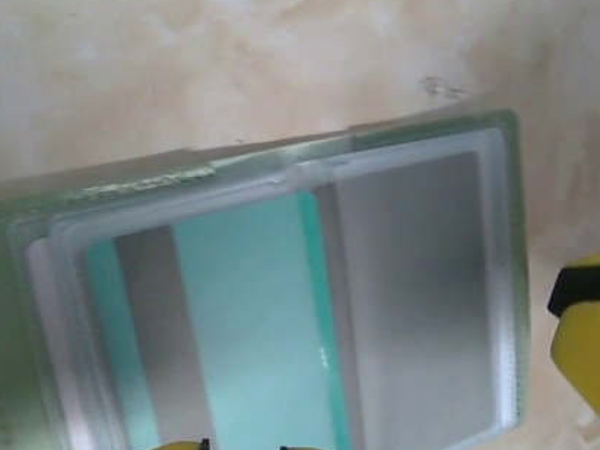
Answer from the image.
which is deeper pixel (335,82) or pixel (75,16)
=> pixel (335,82)
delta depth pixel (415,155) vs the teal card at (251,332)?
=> 0.027 m
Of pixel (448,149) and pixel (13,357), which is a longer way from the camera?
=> pixel (448,149)
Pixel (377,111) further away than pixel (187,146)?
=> yes
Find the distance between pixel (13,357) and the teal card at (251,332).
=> 0.056 m
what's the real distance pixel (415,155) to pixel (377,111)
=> 0.018 m
